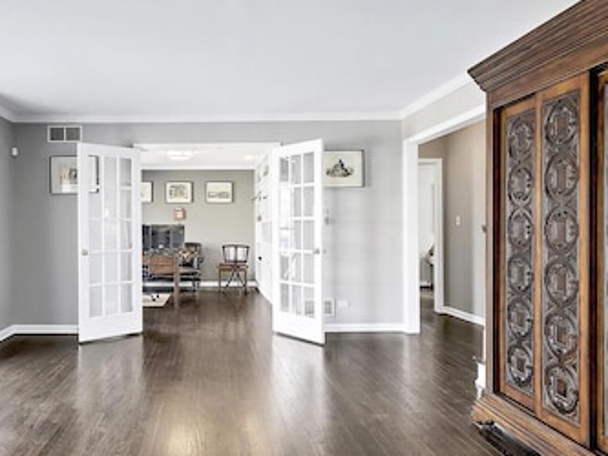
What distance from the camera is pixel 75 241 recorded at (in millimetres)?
5841

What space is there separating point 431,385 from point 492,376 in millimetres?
951

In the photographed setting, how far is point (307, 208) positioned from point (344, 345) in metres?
1.40

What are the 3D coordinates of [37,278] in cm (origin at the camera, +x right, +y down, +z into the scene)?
(-286, 54, 579)

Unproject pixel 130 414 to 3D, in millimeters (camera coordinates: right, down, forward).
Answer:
(-1063, 1142, 3390)

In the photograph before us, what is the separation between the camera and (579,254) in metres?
2.81

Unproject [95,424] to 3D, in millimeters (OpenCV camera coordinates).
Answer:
(-1217, 1147, 3210)

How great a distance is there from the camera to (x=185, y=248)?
34.3 feet

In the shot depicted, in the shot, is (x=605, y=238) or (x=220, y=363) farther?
(x=220, y=363)

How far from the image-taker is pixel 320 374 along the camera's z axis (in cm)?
456

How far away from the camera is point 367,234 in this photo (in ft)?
21.1

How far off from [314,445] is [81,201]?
346cm

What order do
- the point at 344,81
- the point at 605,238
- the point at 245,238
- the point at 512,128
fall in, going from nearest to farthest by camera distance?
the point at 605,238 < the point at 512,128 < the point at 344,81 < the point at 245,238

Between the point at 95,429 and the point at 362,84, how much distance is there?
3.52m

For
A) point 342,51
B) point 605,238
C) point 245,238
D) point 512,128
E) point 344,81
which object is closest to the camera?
point 605,238

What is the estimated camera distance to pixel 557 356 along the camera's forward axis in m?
2.97

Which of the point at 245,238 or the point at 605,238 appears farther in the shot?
the point at 245,238

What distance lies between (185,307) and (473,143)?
14.0 ft

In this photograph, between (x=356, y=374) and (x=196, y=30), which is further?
(x=356, y=374)

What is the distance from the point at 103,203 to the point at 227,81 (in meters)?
1.90

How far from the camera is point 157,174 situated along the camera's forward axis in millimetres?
10731

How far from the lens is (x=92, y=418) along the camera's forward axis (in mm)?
3299

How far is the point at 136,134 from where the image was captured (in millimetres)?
5991
